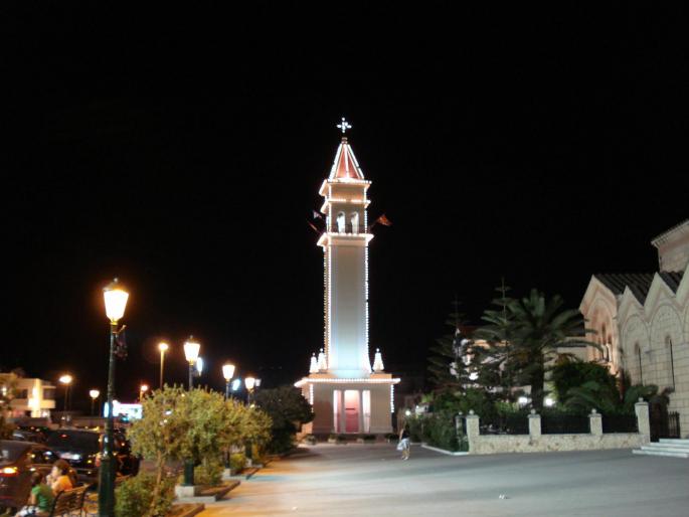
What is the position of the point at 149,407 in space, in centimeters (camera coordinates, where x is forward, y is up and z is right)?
(1553, -292, -382)

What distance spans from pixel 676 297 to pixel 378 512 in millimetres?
24215

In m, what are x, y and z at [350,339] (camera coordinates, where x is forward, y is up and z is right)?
(57.12, -5.83, 0.43)

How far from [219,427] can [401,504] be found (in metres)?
4.48

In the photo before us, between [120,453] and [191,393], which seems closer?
[191,393]

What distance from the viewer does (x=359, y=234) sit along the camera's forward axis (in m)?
59.2

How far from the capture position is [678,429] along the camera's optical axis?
34.1m

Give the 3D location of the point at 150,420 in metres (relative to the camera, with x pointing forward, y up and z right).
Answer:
(15.32, -3.14, -3.75)

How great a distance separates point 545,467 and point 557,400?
54.8 ft

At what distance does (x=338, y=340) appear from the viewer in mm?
57000

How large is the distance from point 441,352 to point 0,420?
4204 centimetres

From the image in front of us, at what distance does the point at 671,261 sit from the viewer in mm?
43188

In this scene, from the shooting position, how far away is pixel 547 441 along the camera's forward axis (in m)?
33.6

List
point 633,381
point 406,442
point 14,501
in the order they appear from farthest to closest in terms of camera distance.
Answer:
point 633,381 > point 406,442 > point 14,501

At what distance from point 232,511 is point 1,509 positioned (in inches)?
176

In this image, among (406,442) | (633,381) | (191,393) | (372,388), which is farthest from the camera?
(372,388)

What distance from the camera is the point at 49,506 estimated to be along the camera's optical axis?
12258 millimetres

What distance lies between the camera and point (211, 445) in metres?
17.5

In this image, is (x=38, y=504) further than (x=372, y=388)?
No

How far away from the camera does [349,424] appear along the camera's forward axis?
57219 millimetres

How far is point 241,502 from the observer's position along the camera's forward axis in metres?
17.5

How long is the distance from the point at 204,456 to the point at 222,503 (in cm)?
110

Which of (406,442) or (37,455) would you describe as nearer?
(37,455)
